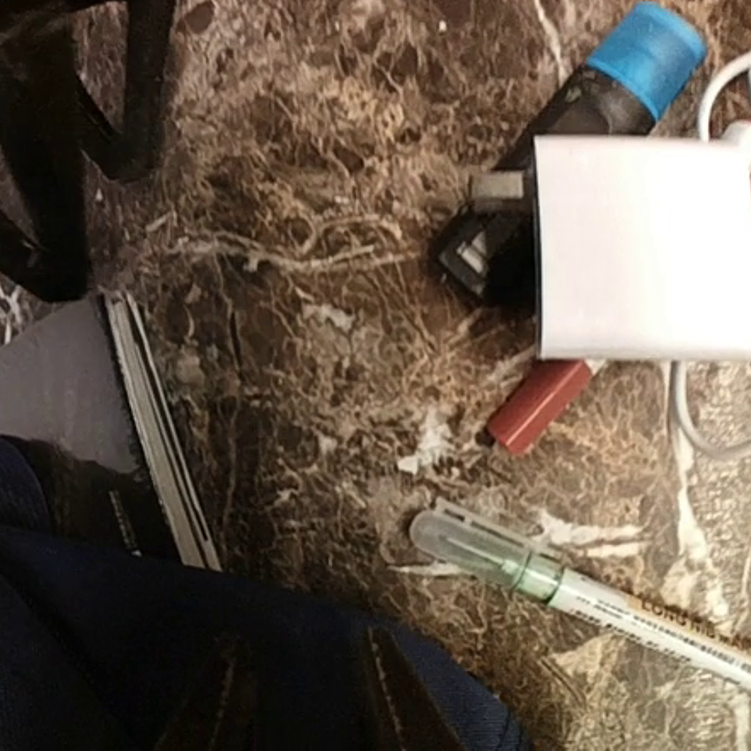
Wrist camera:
Q: If you want to line up with the pen located at (596, 588), is it a left or a right move?
A: right
Q: How much does the wrist need to advance for the fingertips to be even with the pen located at (596, 588), in cm? Just the number.
A: 3.1
Q: What's the left/right, up/down, in/out move that gets the jaws onto the white charger located at (649, 249), in cm?
A: right by 7.2, then up by 6.2, then forward by 4.2
